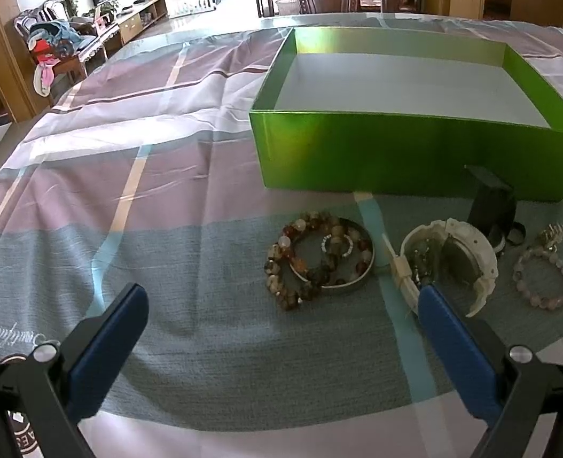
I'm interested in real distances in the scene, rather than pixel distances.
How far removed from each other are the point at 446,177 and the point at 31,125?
3.218 metres

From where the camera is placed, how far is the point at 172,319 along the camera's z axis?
200 millimetres

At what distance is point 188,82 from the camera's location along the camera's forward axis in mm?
430

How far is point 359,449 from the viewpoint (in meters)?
0.139

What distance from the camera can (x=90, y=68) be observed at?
2.493 m

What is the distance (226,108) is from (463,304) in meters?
0.316

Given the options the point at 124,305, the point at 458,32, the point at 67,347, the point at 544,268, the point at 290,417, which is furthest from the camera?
the point at 458,32

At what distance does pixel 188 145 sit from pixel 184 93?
0.135 m

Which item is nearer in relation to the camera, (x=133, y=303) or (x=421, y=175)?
(x=133, y=303)

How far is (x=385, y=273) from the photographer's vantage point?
207 mm

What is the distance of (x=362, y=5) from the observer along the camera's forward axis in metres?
2.034

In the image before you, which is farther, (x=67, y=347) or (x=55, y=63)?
(x=55, y=63)

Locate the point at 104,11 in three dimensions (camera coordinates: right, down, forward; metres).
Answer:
(-2.022, -2.380, 2.700)

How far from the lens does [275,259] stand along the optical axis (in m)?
0.215

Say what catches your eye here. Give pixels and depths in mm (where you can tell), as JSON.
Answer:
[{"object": "metal bangle", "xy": [349, 282]}, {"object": "pink bracelet", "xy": [546, 280]}, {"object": "gold brooch", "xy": [552, 233], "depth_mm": 193}, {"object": "green box", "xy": [421, 152], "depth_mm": 213}, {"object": "white watch", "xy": [453, 264], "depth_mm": 186}, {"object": "black watch", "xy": [493, 208], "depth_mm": 166}]

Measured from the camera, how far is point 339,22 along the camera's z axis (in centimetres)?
55.2

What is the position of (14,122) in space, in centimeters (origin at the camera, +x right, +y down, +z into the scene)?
(-269.1, -96.6, 235.4)

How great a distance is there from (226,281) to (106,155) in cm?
23.2
